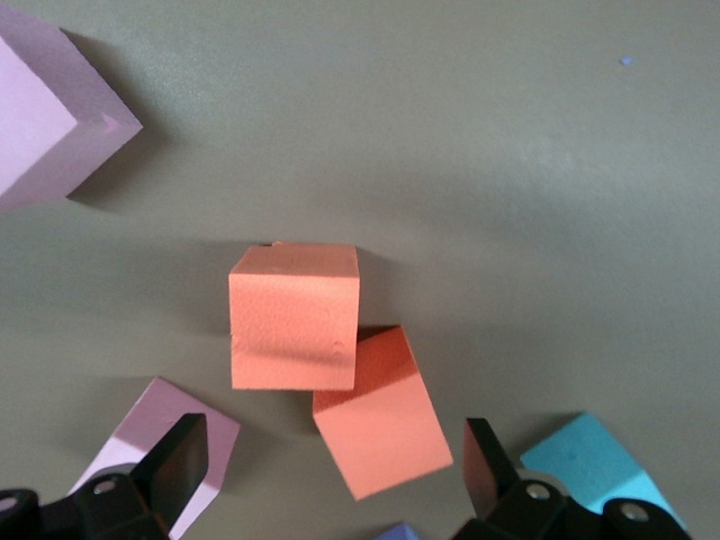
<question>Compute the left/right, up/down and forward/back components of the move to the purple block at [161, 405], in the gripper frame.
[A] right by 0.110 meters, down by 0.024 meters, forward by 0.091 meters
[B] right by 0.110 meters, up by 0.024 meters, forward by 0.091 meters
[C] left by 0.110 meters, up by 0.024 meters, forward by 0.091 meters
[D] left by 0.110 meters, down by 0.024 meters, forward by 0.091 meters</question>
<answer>D</answer>
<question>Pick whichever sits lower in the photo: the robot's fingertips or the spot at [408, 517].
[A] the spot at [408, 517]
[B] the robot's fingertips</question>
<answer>A</answer>
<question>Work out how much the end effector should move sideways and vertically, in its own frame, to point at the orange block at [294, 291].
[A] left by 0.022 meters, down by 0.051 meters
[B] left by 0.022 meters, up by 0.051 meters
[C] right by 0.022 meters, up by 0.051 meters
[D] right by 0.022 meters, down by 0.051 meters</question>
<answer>B</answer>
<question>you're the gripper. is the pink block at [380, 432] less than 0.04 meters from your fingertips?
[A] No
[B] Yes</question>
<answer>A</answer>
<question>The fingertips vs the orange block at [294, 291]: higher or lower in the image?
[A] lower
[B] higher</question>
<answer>A</answer>
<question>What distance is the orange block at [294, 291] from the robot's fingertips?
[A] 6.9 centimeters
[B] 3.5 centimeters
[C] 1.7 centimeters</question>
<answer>A</answer>
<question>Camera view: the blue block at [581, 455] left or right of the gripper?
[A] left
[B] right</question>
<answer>B</answer>
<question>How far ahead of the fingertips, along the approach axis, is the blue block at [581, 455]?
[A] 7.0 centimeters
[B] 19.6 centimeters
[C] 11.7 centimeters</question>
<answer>C</answer>
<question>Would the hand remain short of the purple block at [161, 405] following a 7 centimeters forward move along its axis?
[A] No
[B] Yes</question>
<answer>B</answer>
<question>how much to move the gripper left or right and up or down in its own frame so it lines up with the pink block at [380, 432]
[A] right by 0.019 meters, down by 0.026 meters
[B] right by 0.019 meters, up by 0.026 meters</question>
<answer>A</answer>
